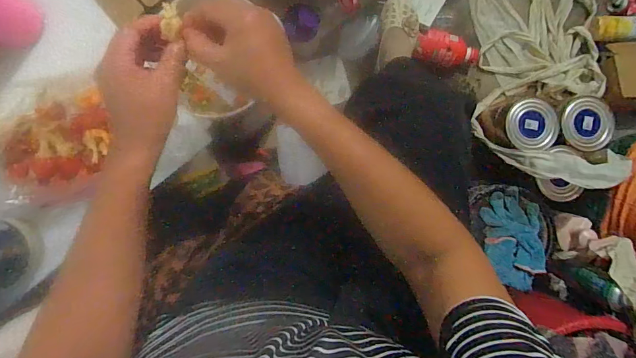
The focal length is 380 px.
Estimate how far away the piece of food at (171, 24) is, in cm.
34.6
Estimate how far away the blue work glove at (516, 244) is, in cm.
85.0
